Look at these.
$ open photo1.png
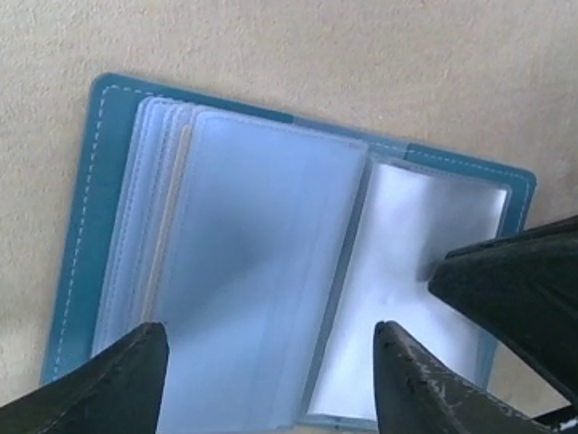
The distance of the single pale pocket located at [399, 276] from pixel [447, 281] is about 0.7 inches.
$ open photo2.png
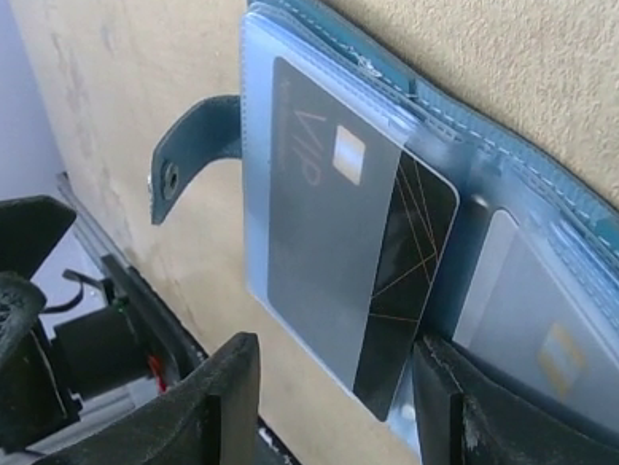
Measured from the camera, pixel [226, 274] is 11.3 inches away.
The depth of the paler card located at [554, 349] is 4.0 inches.
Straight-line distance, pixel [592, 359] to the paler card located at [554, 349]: 0.3 inches.
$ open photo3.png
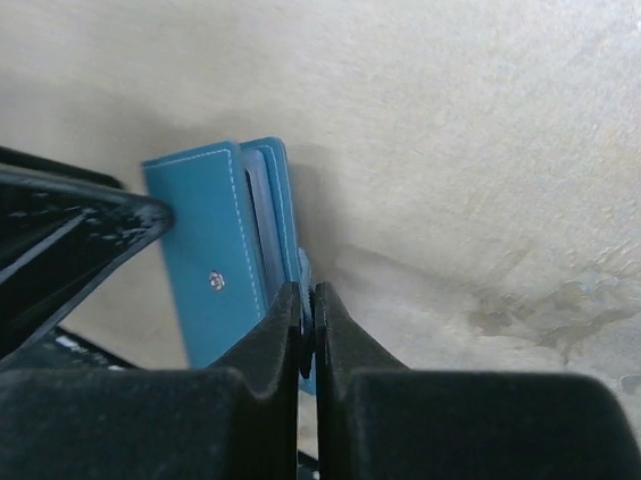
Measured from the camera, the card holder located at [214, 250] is 6.9 inches away.
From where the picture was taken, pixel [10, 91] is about 9.0 inches away.
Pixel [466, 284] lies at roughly 7.0 inches from the camera.
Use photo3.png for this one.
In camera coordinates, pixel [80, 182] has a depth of 5.9 inches.
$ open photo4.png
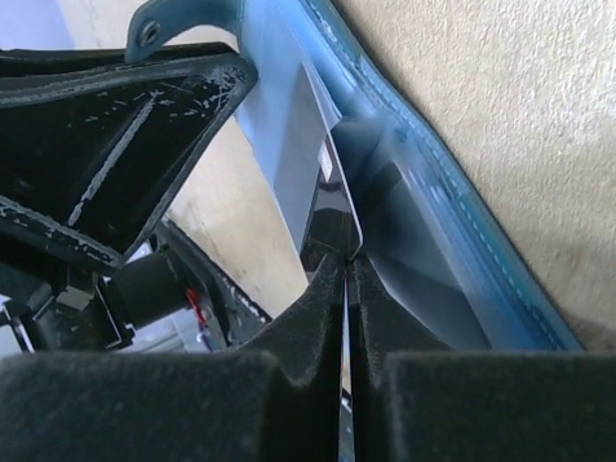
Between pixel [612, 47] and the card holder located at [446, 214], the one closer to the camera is pixel [612, 47].
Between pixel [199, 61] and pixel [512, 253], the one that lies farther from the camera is pixel [199, 61].
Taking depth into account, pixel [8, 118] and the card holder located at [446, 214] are 5.0 inches apart.
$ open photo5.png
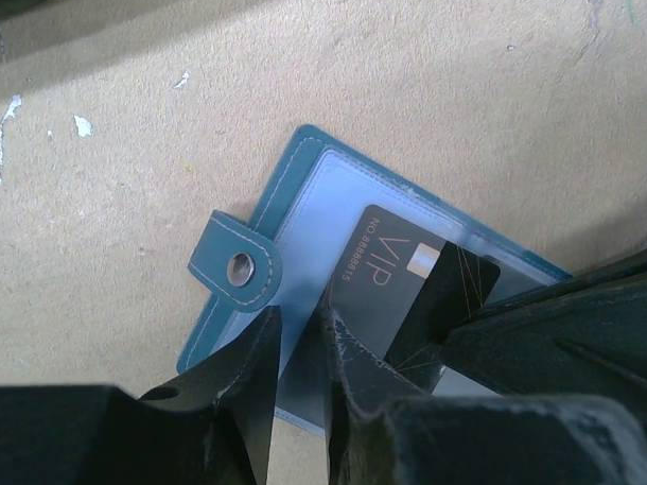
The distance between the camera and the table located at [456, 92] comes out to 5.9 inches.
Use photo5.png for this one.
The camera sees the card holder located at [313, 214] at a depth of 5.8 inches.
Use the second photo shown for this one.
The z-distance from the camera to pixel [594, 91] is 3.6 inches.
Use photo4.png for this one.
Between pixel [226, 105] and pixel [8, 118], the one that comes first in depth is pixel [8, 118].
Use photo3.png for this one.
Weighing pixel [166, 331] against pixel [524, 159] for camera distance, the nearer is pixel [524, 159].
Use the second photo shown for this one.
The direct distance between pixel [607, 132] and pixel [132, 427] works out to 3.2 inches.
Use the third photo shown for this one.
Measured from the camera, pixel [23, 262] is 5.5 inches away.
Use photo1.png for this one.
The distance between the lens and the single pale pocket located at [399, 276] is 8.3 inches.
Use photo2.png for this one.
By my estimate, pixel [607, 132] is 3.6 inches from the camera.
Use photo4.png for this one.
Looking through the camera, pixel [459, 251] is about 4.6 inches away.
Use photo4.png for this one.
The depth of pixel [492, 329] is 4.5 inches.
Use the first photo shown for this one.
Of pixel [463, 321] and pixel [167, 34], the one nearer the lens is pixel [167, 34].
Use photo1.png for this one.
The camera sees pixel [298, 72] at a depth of 7.5 inches.
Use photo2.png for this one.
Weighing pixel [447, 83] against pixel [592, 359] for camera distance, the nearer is pixel [592, 359].
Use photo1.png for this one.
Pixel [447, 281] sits 8.0 inches from the camera.
